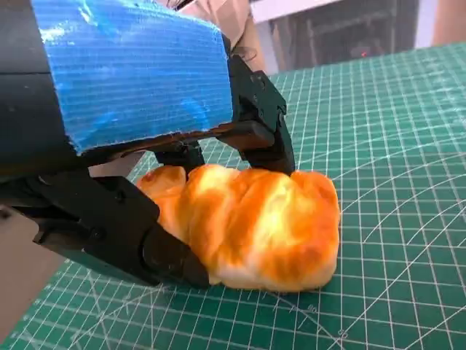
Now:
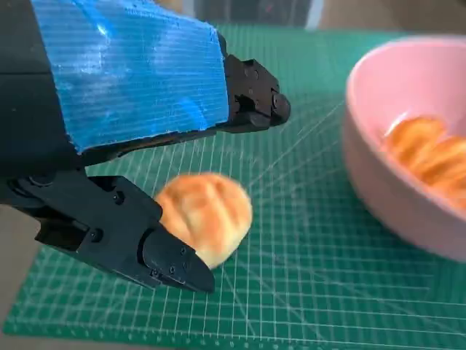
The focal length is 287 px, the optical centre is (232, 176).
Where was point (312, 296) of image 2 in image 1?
out of view
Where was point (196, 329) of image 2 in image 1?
out of view
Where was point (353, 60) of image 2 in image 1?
out of view
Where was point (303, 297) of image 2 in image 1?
out of view
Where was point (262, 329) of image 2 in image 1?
out of view
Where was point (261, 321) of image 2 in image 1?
out of view
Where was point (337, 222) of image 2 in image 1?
out of view
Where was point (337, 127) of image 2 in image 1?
out of view
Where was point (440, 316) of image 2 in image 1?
out of view
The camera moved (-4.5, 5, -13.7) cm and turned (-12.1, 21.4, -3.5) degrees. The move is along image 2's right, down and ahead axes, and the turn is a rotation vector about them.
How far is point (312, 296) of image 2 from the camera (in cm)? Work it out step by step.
Match in image 1: out of view, so can't triangulate
Depth by eye ~ 20.5 cm
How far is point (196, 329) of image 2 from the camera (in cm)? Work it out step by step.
Match in image 1: out of view, so can't triangulate
Depth by eye ~ 19.1 cm
